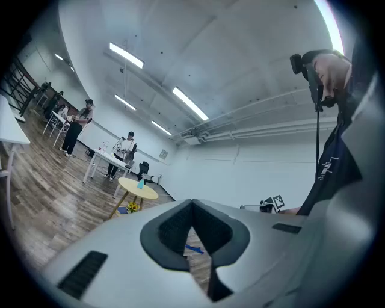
The distance between the camera and the bottle seen at (140, 184) comes out to 1.3 metres.
The distance between the camera and point (170, 189) comes out to 5.2 metres.
The distance between the camera and point (189, 70) comes out to 2.5 metres.
The distance between the camera and point (181, 119) comes out to 5.0 metres.
